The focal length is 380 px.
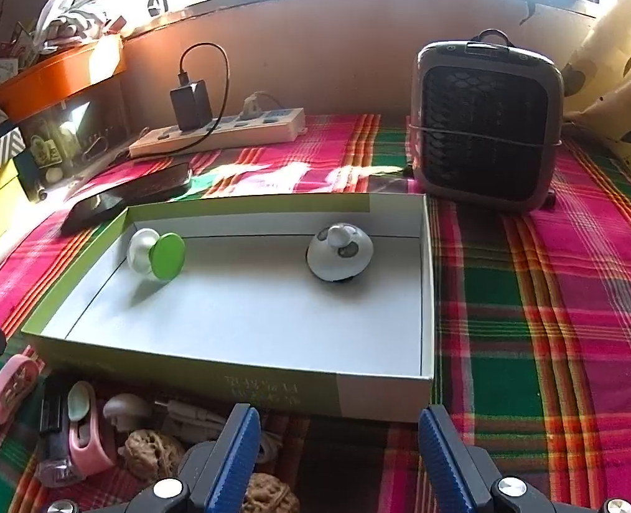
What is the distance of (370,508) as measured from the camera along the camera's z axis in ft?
0.415

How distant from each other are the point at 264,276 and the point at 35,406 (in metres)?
0.180

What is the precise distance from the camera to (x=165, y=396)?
0.183 metres

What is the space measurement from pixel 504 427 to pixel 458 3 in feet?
1.745

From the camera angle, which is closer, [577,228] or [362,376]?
[362,376]

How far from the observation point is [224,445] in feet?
0.287

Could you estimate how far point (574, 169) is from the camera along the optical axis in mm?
362

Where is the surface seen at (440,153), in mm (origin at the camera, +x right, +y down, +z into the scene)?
(94, -82, 278)

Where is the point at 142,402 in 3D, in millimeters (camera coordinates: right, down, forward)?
(-85, 67, 162)

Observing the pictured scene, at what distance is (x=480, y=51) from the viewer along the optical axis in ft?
0.750

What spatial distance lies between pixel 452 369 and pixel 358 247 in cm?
9.3

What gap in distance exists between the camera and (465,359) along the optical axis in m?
0.179

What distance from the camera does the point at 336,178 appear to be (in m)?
0.357

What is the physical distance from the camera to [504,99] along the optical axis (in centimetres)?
23.2

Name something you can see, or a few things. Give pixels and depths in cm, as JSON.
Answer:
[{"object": "box", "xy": [239, 329], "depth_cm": 21.5}, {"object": "small heater", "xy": [488, 127], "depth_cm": 24.9}, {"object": "small white dome-shaped gadget", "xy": [339, 251], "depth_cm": 23.2}, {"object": "walnut", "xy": [267, 511], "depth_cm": 11.2}]

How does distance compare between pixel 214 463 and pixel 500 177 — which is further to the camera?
pixel 500 177

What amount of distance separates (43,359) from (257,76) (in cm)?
52.7

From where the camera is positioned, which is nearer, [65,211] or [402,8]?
[65,211]
